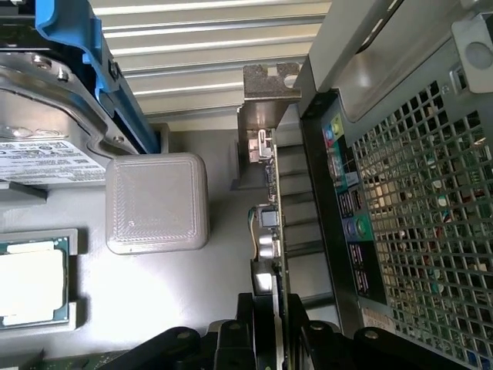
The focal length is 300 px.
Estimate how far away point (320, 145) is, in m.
0.226
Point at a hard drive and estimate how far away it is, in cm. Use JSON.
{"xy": [38, 124], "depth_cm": 11.1}
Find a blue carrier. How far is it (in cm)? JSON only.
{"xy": [73, 46], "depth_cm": 8.5}
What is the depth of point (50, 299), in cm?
19.1
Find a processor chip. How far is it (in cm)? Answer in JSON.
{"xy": [27, 285], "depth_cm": 19.1}
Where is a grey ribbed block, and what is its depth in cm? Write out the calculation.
Position in the image: (159, 201)
Opposite edges: (105, 206), (207, 200)
Apparent size = sqrt((207 - 105)^2 + (206 - 200)^2) = 102 px
Real size ≈ 2.9 cm
Depth = focal length * real size / apparent size = 300 * 2.9 / 102 = 8.5 cm
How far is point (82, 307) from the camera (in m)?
0.204
